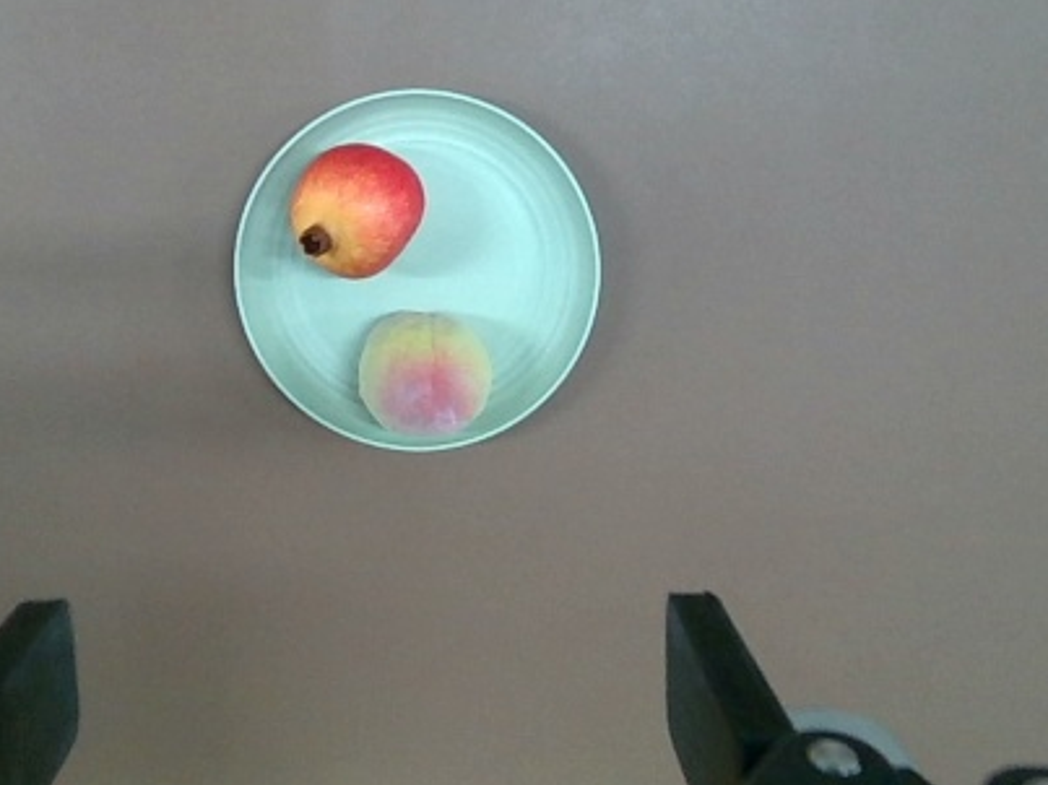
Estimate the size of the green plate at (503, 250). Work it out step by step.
Actual size ~ 22.4 cm
Edge pixels: (289, 398), (544, 142)
Size in the image = sqrt((544 - 289)**2 + (398 - 142)**2) = 361 px
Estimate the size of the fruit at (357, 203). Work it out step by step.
Actual size ~ 7.4 cm
Edge pixels: (318, 263), (392, 153)
Size in the image = sqrt((392 - 318)**2 + (263 - 153)**2) = 133 px
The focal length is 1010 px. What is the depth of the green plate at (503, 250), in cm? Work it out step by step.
Distance from the camera = focal length * actual size / size in the image = 1010 * 22.4 / 361 = 62.7 cm
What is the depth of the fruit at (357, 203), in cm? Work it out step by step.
Distance from the camera = focal length * actual size / size in the image = 1010 * 7.4 / 133 = 56.2 cm
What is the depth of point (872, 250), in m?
0.63
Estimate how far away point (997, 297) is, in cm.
62.7
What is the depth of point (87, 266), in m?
0.65
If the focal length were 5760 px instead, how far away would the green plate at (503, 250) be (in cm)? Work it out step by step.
Distance from the camera = focal length * actual size / size in the image = 5760 * 22.4 / 361 = 357.4 cm
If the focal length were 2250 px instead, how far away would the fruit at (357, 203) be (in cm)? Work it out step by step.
Distance from the camera = focal length * actual size / size in the image = 2250 * 7.4 / 133 = 125.2 cm
